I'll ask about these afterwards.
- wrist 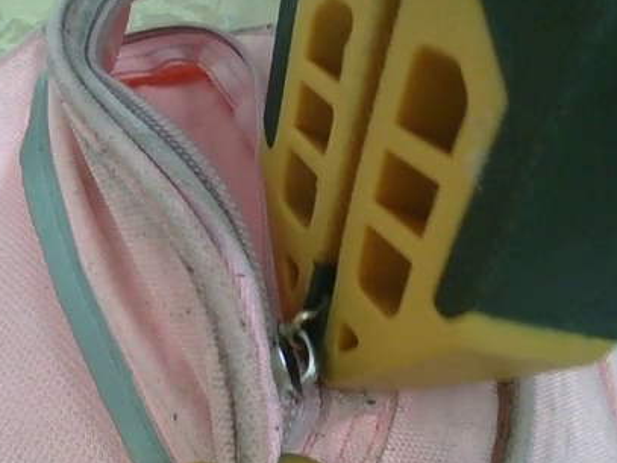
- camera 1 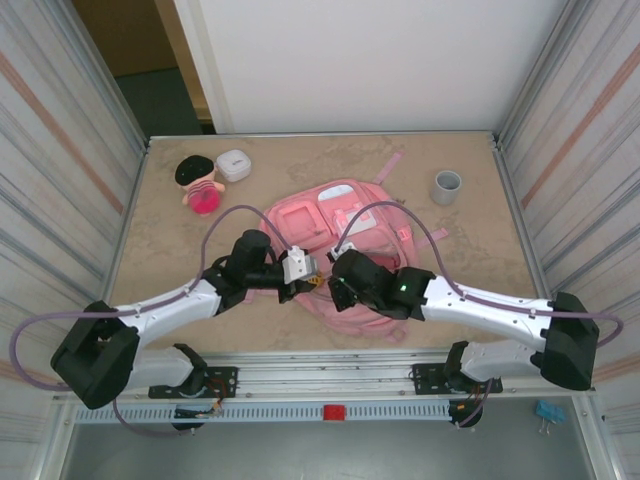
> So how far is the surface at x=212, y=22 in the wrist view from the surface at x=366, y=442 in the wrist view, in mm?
393 mm
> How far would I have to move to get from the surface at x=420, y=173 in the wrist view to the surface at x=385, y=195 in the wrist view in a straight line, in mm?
5 mm
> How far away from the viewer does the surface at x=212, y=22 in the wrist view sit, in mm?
446 mm
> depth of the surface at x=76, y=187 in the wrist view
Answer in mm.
140 mm
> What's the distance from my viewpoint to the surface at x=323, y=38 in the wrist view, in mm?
89 mm
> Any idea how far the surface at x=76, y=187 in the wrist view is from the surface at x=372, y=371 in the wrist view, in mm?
91 mm
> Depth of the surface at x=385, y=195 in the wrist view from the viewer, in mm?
77 mm
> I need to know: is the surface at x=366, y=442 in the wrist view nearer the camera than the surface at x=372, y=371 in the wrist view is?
no
